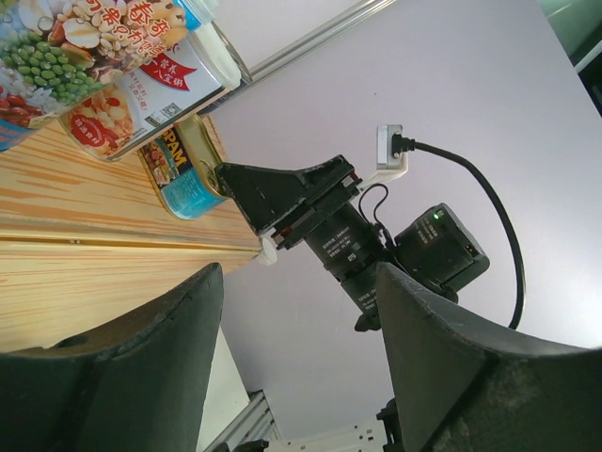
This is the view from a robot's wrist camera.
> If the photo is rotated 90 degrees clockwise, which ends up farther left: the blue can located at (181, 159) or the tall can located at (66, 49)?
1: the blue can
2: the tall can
1
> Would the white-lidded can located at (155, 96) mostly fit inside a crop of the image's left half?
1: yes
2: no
1
